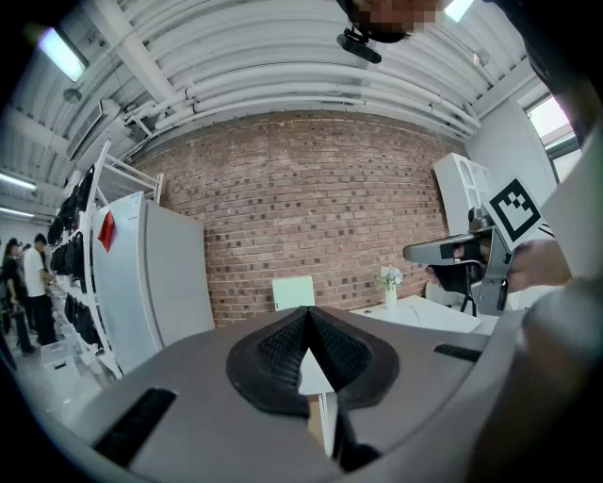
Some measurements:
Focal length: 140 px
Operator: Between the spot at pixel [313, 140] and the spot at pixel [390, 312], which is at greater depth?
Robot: My answer is the spot at pixel [313, 140].
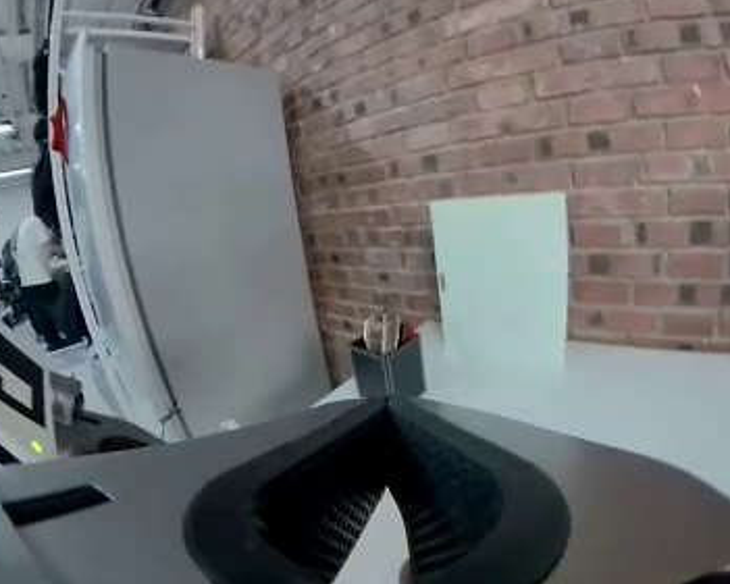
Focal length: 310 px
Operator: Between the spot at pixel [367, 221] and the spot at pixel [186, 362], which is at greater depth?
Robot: My answer is the spot at pixel [367, 221].
